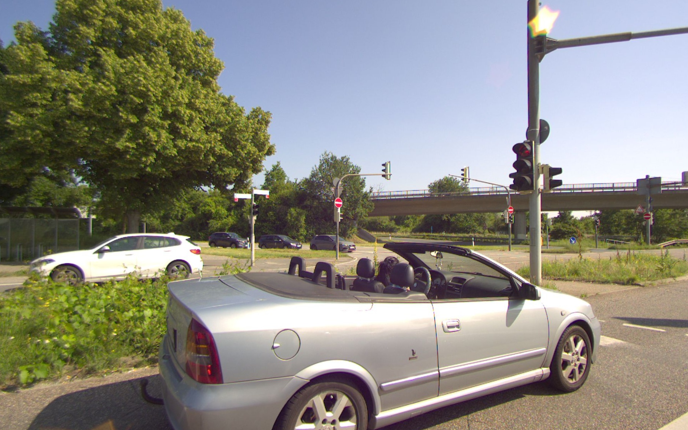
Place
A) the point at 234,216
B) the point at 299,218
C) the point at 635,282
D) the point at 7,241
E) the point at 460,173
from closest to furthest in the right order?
the point at 635,282 < the point at 7,241 < the point at 460,173 < the point at 299,218 < the point at 234,216

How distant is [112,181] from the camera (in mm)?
21321

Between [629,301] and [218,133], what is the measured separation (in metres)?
18.5

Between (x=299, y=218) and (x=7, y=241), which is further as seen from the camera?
(x=299, y=218)

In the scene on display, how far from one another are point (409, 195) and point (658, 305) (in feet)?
158

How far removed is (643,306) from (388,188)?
48970mm

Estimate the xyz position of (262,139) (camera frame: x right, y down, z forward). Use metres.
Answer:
(-4.65, -4.12, 21.53)

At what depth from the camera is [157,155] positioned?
59.8ft

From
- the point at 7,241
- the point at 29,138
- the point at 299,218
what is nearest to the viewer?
the point at 29,138

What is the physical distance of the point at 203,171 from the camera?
75.7 feet

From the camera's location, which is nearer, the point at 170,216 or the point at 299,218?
the point at 299,218

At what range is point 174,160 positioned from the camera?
18409mm

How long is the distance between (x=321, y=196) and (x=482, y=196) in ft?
76.8

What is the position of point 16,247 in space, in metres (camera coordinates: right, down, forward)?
(-16.14, 1.56, 18.49)

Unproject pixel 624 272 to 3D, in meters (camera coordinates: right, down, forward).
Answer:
(7.38, 1.45, 9.82)

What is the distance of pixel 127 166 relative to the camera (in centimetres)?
1740

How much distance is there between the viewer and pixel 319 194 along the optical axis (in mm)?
48015

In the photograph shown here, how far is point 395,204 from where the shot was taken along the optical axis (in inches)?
2308

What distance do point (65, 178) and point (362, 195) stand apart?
31699 mm

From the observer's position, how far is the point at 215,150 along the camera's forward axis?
19.0 metres

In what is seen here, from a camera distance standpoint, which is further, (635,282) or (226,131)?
(226,131)

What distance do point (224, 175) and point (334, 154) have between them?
3054cm

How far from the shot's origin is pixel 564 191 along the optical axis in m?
50.7
